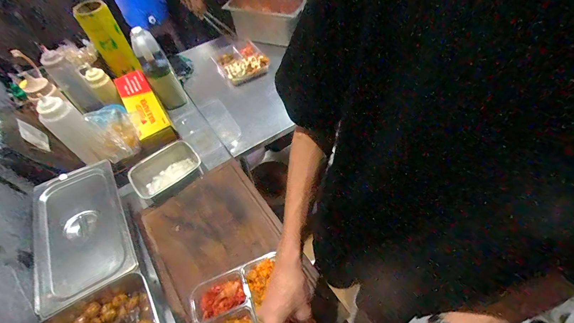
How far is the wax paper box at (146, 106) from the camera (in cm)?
92.7
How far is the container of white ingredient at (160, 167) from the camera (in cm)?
80.7
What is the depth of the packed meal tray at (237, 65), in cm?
111.6
